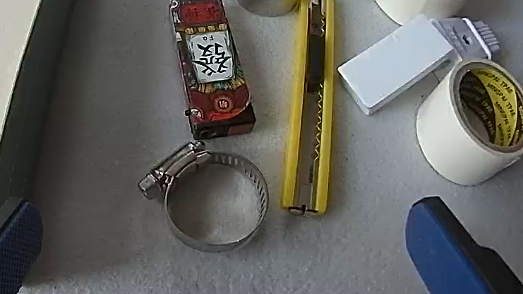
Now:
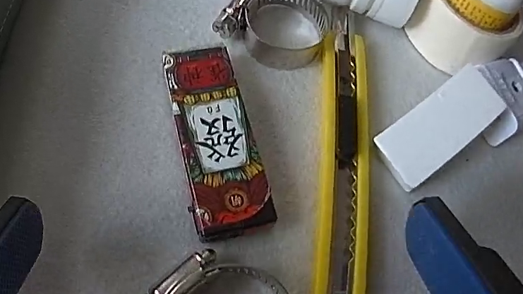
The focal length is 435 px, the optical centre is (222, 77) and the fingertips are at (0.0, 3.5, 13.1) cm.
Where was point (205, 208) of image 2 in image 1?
[198, 108]
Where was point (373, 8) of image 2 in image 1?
out of view
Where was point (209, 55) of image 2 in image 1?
[206, 0]
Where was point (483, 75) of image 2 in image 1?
[435, 27]
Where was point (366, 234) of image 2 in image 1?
[330, 142]
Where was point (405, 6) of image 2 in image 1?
out of view
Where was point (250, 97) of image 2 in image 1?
[238, 34]
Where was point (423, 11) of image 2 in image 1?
out of view
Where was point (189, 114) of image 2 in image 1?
[188, 41]
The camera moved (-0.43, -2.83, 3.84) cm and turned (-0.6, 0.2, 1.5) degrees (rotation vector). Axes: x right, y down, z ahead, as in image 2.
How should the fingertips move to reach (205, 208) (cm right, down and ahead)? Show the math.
Same point in image 1: (198, 108)
Lens distortion: small
Corrected for the turn = (198, 108) rotated by (0.6, -0.2, -1.5) degrees = (197, 104)
Disparity in y = 104 - 208 = -104 px
Pixels from centre = 104 - 77 = 27 px
Depth = (focal length · move down - pixels from centre · move ahead) / disparity = (435 · (-2.83) - 27 · 3.84) / (-104) = (-1231.05 - 103.68) / (-104) = -1334.73 / (-104) = 12.8 cm
Right of the camera = (x - centre x) · depth / focal length = (205 - 222) · 12.8 / 435 = -0.5 cm
Down from the camera = (y - centre y) · depth / focal length = (208 - 77) · 12.8 / 435 = 3.9 cm
Offset = (right, down, depth) - fingertips = (-0.5, 3.9, 12.8) - (0.0, 3.5, 13.1) = (-0.5, 0.4, -0.3) cm
Between the fingers? yes
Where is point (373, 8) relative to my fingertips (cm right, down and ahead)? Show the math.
Same point in image 1: out of view, so can't triangulate
Estimated depth ≈ 16.7 cm
Right of the camera ≈ 6.1 cm
Down from the camera ≈ -2.8 cm
Offset = (right, down, depth) - fingertips = (6.1, -2.8, 16.7) - (0.0, 3.5, 13.1) = (6.1, -6.3, 3.6) cm
Between the fingers? no
